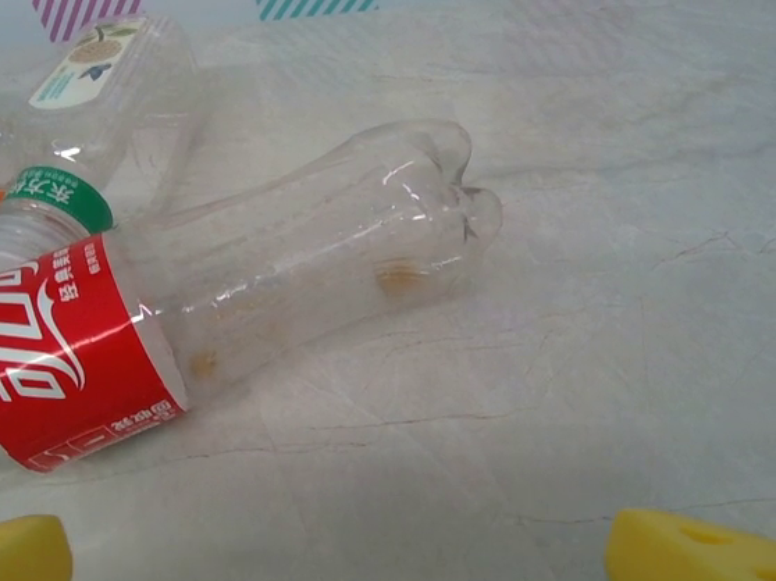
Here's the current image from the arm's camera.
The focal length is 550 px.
Question: Could you check whether the gripper is right or left of the red label at (67, 350) in this image?
Answer: right

Question: Does the green-collared bottle at (98, 84) need to move down or up in the image so that it reaches the red label at (67, 350)?
Answer: down

Question: So, is the green-collared bottle at (98, 84) currently right of my fingers? (yes/no)
Answer: no

